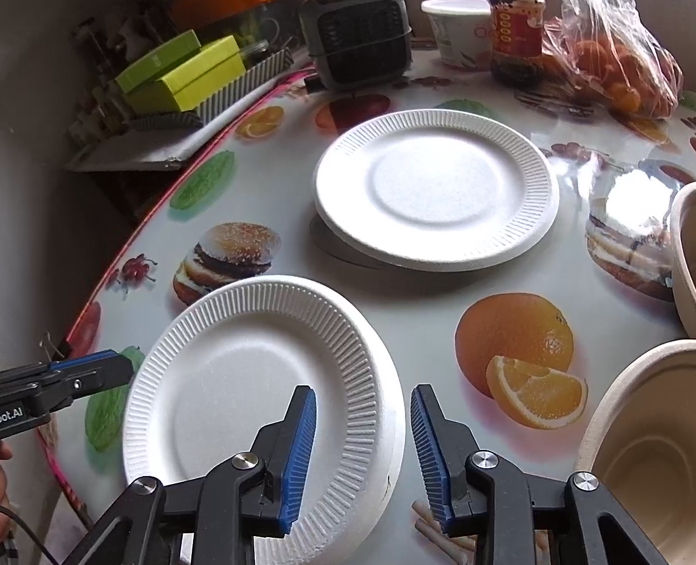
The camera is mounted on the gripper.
Operator: Let me know the depth of point (107, 431). Roughly is fine. Spell it out.
Robot: Twenty centimetres.
Operator: farther from camera: point (131, 197) or point (122, 331)?
Robot: Point (131, 197).
Operator: Where along the depth axis is point (527, 310), counting from the camera? Roughly is fine. Spell it out.
Robot: Seventeen centimetres.
Operator: Between point (315, 80) and point (174, 198), which is nearer the lens?
Robot: Point (174, 198).
Operator: What's the 3D distance point (527, 310) to point (174, 198)? Roughly is fine. Spell it out.
Robot: Thirty-five centimetres.
Operator: depth from camera for point (326, 329)
Roughly is fine. Spell it out.
Robot: Seventeen centimetres.
